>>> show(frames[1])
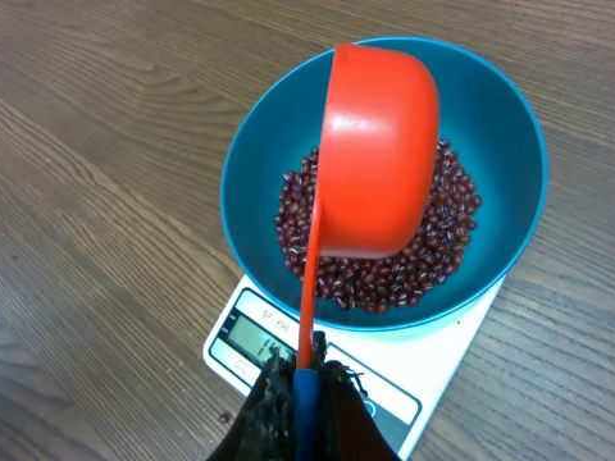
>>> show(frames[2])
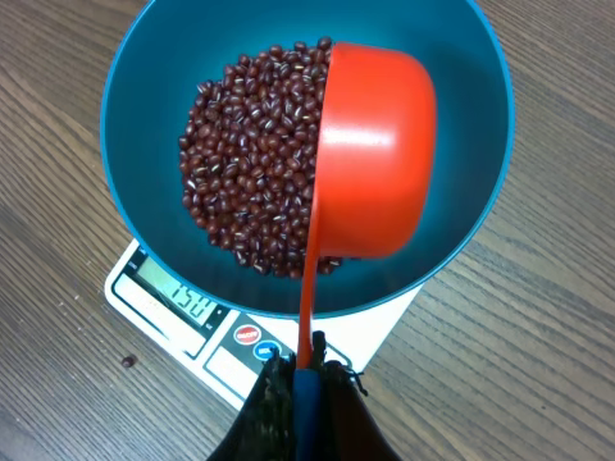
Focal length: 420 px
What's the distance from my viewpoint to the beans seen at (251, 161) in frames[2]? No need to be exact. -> 21 cm
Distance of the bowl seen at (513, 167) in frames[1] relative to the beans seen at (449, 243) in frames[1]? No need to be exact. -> 6 cm
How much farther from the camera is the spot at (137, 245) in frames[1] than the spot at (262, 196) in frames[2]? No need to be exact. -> 16 cm
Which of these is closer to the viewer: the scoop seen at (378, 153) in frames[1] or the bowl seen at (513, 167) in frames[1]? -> the scoop
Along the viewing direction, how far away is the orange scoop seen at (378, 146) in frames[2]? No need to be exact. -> 10 cm
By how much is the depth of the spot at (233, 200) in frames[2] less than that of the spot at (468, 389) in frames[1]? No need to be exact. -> 5 cm
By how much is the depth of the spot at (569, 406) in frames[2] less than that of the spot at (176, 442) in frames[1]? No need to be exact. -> 6 cm
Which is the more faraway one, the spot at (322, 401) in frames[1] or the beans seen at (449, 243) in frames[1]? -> the beans seen at (449, 243) in frames[1]
